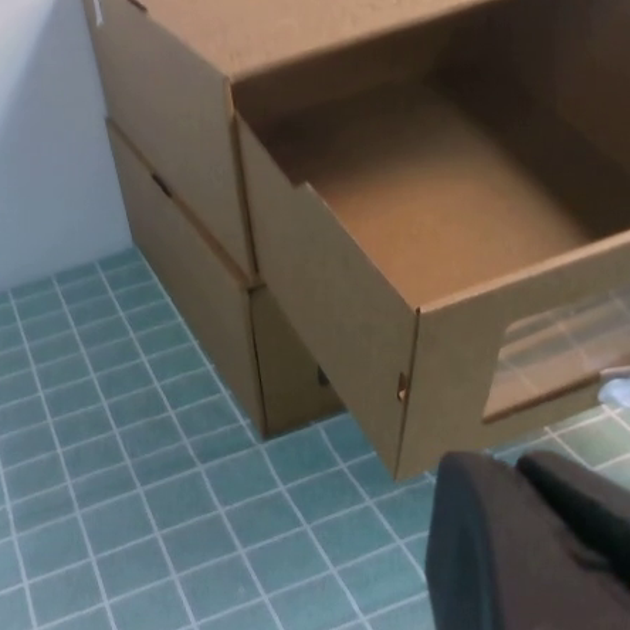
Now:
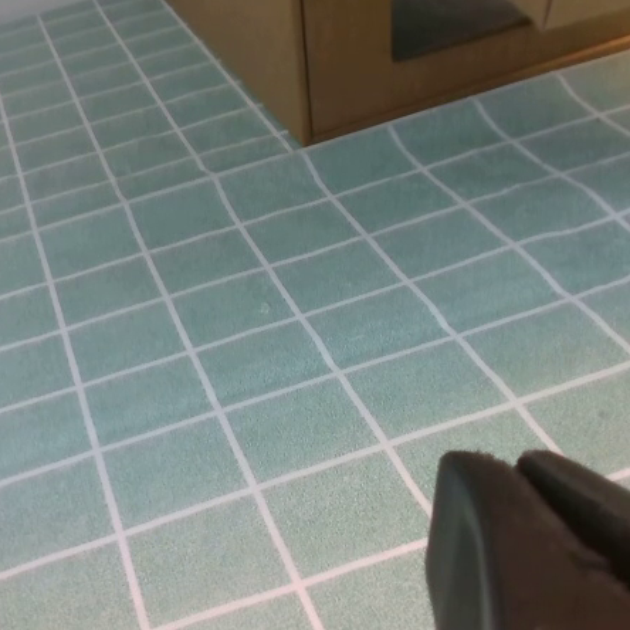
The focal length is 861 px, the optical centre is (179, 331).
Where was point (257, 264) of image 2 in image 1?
[234, 548]
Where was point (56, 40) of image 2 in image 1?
[71, 307]
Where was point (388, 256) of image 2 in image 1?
[320, 545]
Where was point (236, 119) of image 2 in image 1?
[213, 406]
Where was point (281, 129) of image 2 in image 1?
[246, 418]
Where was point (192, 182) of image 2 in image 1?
[186, 472]
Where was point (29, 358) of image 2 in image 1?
[85, 627]
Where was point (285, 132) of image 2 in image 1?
[249, 421]
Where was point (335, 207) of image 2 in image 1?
[285, 498]
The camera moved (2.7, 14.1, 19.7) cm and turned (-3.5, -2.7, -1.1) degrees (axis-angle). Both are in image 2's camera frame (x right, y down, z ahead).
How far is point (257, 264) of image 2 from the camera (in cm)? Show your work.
Match in image 1: (234, 548)
Lens distortion: small
Corrected for the turn = (234, 548) rotated by (3.5, 2.7, 1.1) degrees = (270, 495)
Shift in y = 495 − 264 = 231 px
Pixels from centre = 495 − 331 = 164 px
Depth = (focal length × move down − pixels from centre × move ahead) ÷ shift = (861 × 14.1 − 164 × 19.7) ÷ 231 = (12140.1 − 3230.8) ÷ 231 = 8909.3 ÷ 231 = 38.6 cm
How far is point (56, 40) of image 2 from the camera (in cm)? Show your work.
Match in image 1: (71, 307)
Lens distortion: small
Corrected for the turn = (71, 307) rotated by (3.5, 2.7, 1.1) degrees = (113, 253)
Shift in y = 253 − 40 = 213 px
Pixels from centre = 253 − 331 = -78 px
Depth = (focal length × move down − pixels from centre × move ahead) ÷ shift = (861 × 14.1 − (-78) × 19.7) ÷ 213 = (12140.1 − (-1536.6)) ÷ 213 = 13676.7 ÷ 213 = 64.2 cm
